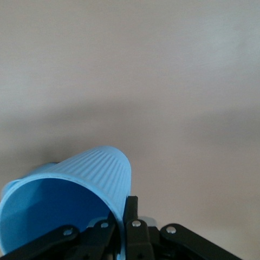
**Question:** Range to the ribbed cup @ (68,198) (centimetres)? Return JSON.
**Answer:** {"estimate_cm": 19.2}

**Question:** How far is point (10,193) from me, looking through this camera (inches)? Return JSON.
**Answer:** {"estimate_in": 5.0}

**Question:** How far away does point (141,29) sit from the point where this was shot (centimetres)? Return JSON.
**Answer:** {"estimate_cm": 39.2}

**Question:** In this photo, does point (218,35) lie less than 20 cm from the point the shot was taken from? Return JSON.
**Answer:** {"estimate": false}

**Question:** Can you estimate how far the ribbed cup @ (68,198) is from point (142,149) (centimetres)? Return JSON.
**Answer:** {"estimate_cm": 27.3}

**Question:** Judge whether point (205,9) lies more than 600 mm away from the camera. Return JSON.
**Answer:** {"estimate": false}

